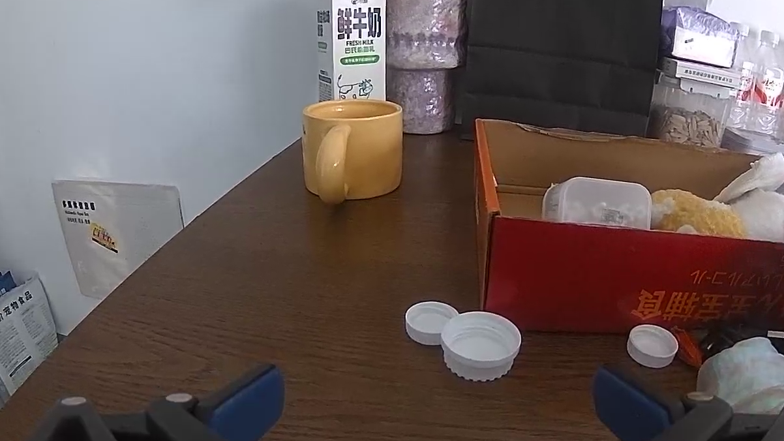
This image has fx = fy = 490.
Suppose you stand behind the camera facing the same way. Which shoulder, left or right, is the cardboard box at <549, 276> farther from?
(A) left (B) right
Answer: A
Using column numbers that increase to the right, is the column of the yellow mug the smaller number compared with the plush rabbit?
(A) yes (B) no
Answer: A
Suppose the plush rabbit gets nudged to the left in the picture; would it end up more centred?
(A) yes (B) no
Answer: A
